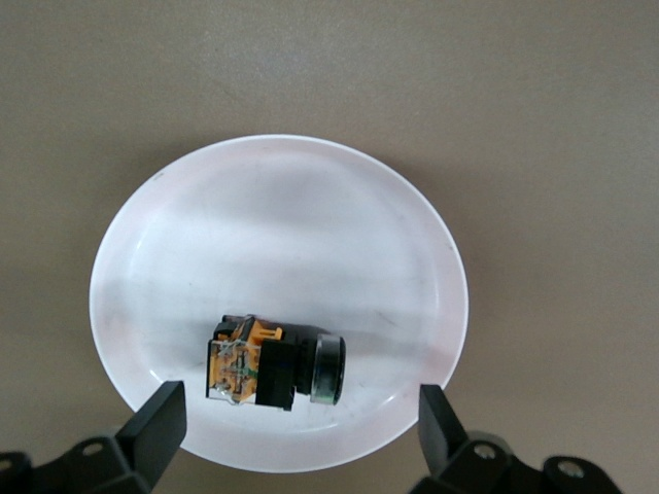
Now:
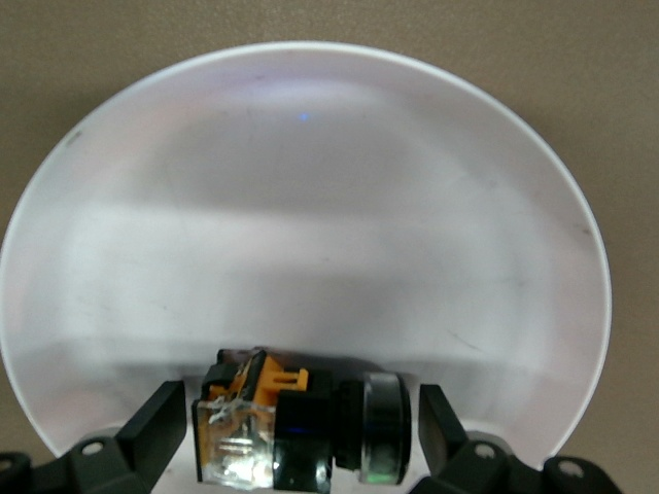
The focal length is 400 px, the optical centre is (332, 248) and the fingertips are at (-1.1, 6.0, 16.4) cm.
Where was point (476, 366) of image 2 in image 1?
[392, 334]
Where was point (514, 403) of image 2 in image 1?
[415, 359]
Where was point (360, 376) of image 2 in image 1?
[315, 336]
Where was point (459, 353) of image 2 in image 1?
[381, 325]
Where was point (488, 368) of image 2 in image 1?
[400, 336]
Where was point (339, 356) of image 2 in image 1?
[303, 324]
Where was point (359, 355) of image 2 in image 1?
[316, 323]
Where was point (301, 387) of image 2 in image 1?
[277, 337]
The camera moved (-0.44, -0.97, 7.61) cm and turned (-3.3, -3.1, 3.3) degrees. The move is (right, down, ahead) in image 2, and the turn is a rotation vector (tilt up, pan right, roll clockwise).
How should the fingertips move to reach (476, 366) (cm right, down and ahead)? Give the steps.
Match in image 1: (392, 334)
Lens distortion: small
Without the rotation = (392, 334) rotated by (3.3, 3.1, -3.3) degrees = (418, 307)
Shift in y = 307 − 366 = -59 px
Pixels from centre = 307 − 248 = 59 px
Depth = (focal length × move down − pixels from centre × move ahead) / shift = (400 × (-0.97) − 59 × 7.61) / (-59) = (-388 − 448.99) / (-59) = -836.99 / (-59) = 14.2 cm
Right of the camera = (x − centre x) × depth / focal length = (476 − 332) × 14.2 / 400 = 5.1 cm
Down from the camera = (y − centre y) × depth / focal length = (366 − 248) × 14.2 / 400 = 4.2 cm
From the fingertips = (right, down, depth) − fingertips = (5.1, 4.2, 14.2) − (-1.1, 6.0, 16.4) = (6.2, -1.8, -2.2) cm
Would the fingertips close on that exact spot? no
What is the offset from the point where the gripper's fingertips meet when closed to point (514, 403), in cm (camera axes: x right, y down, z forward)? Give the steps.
Match in image 1: (415, 359)
Lens distortion: small
Without the rotation = (415, 359) rotated by (3.3, 3.1, -3.3) degrees = (442, 330)
Shift in y = 330 − 403 = -73 px
Pixels from centre = 330 − 248 = 82 px
Depth = (focal length × move down − pixels from centre × move ahead) / shift = (400 × (-0.97) − 82 × 7.61) / (-73) = (-388 − 624.02) / (-73) = -1012.02 / (-73) = 13.9 cm
Right of the camera = (x − centre x) × depth / focal length = (514 − 332) × 13.9 / 400 = 6.3 cm
Down from the camera = (y − centre y) × depth / focal length = (403 − 248) × 13.9 / 400 = 5.4 cm
From the fingertips = (right, down, depth) − fingertips = (6.3, 5.4, 13.9) − (-1.1, 6.0, 16.4) = (7.4, -0.6, -2.5) cm
Would the fingertips close on that exact spot? no
